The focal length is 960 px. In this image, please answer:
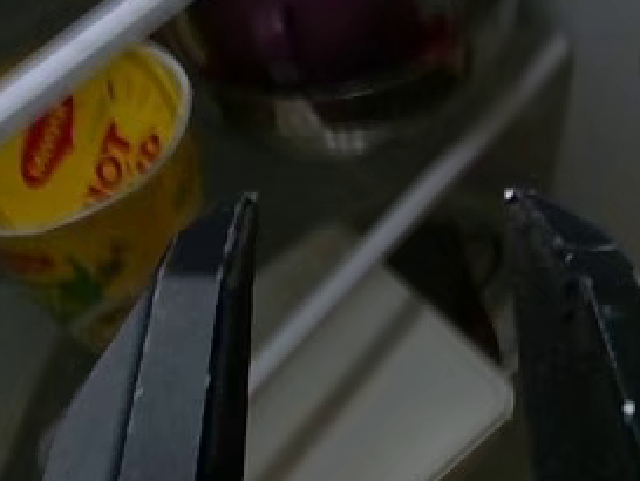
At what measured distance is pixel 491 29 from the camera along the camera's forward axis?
39.2 centimetres

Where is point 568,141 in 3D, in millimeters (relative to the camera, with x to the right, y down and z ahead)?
(135, -54, 517)

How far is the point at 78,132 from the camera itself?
294mm

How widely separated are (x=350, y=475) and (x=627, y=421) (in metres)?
0.432

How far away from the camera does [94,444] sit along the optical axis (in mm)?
74

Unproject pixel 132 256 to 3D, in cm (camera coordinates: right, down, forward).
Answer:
(-5.9, 0.4, 30.2)

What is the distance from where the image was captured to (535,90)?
1.578ft

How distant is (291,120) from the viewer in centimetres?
37.5

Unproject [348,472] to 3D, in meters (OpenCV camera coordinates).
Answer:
(0.014, 0.114, 0.494)

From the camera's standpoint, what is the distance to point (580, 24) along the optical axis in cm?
44.7

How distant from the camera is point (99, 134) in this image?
0.977 ft

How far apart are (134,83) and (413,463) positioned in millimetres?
280

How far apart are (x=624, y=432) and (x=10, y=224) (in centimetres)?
24.5

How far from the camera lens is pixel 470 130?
1.519 feet

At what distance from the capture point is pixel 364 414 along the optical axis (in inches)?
19.97
